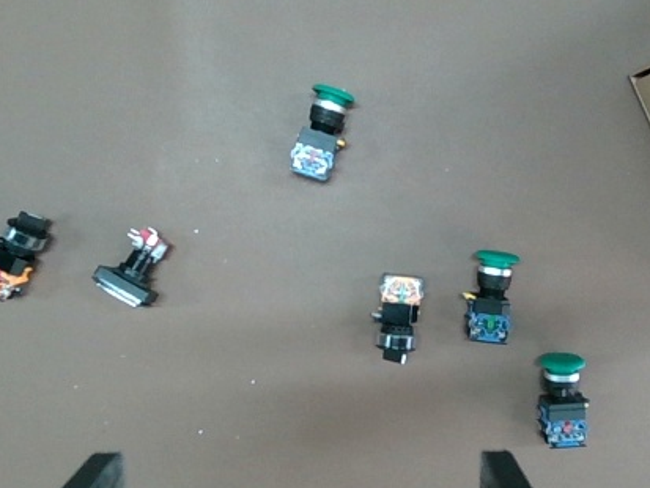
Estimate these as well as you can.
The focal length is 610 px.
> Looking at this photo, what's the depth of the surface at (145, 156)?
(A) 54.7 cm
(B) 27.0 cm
(A) 54.7 cm
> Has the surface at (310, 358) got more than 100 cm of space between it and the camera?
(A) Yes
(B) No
(B) No
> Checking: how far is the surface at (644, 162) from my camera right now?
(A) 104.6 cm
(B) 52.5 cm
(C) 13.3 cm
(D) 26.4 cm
(B) 52.5 cm
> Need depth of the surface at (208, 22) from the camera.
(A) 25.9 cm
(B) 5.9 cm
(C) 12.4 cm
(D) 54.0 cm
(D) 54.0 cm
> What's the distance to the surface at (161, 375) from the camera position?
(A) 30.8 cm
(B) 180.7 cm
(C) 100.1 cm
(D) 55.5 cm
(D) 55.5 cm
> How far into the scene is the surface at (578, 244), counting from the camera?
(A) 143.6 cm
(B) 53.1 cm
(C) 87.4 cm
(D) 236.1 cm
(B) 53.1 cm
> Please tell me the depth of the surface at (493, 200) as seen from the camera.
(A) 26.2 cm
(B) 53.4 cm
(B) 53.4 cm
